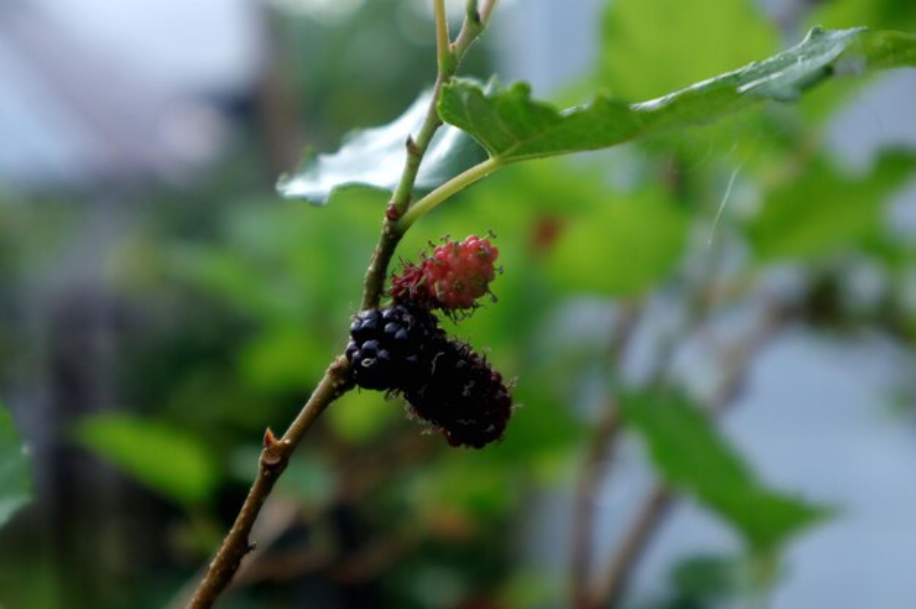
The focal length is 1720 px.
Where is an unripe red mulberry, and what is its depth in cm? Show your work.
Position in the image: (448, 275)
Endpoints: (392, 297), (498, 255)
Apparent span = sqrt((498 - 392)^2 + (297 - 255)^2) = 114 px
Real span: about 1.6 cm
Distance from the camera = focal length * real span / apparent span = 1720 * 1.6 / 114 = 24.1 cm
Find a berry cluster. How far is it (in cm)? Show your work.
Position in the image: (430, 352)
Endpoints: (422, 261), (452, 445)
Apparent span = sqrt((452 - 422)^2 + (445 - 261)^2) = 186 px
Real span: about 2.7 cm
Distance from the camera = focal length * real span / apparent span = 1720 * 2.7 / 186 = 25.0 cm
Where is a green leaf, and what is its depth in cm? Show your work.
Position in the image: (382, 160)
Endpoints: (277, 185), (471, 139)
Apparent span = sqrt((471 - 277)^2 + (185 - 139)^2) = 199 px
Real span: about 3.2 cm
Distance from the camera = focal length * real span / apparent span = 1720 * 3.2 / 199 = 27.7 cm
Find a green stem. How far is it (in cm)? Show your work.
Position in the image: (448, 191)
Endpoints: (397, 224), (498, 160)
Apparent span = sqrt((498 - 397)^2 + (224 - 160)^2) = 120 px
Real span: about 1.6 cm
Distance from the camera = focal length * real span / apparent span = 1720 * 1.6 / 120 = 22.9 cm
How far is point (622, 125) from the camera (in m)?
0.222
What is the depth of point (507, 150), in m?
0.235
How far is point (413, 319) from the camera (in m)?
0.242
